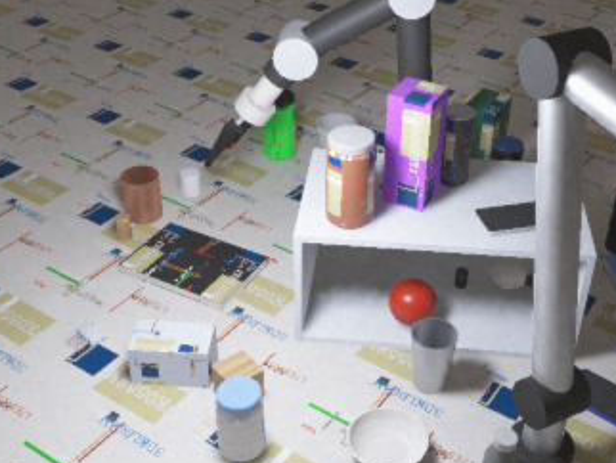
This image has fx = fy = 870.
- The spot at x=87, y=127 or the spot at x=418, y=106, which one's closer?
A: the spot at x=87, y=127
B: the spot at x=418, y=106
- B
- The cup @ x=433, y=360 or the spot at x=375, y=69, which one's closer?
A: the cup @ x=433, y=360
B: the spot at x=375, y=69
- A
- The spot at x=592, y=412 or the spot at x=249, y=266, which one's closer?
A: the spot at x=592, y=412
B: the spot at x=249, y=266
- A
- The spot at x=46, y=27 or the spot at x=419, y=454, which one's closer?
A: the spot at x=419, y=454
B: the spot at x=46, y=27
- A
- What's the spatial distance between the spot at x=419, y=454 and the cup @ x=433, y=360?
A: 0.5 feet
B: 0.2 feet
C: 0.3 feet
- A
- In three-dimensional space, how far apart are the spot at x=592, y=412 and the spot at x=418, y=106?
A: 1.8 feet
B: 1.1 feet
- A
- Judging from the image, how far is the spot at x=46, y=27 from the spot at x=375, y=69?
A: 3.2 feet
B: 4.8 feet
- A
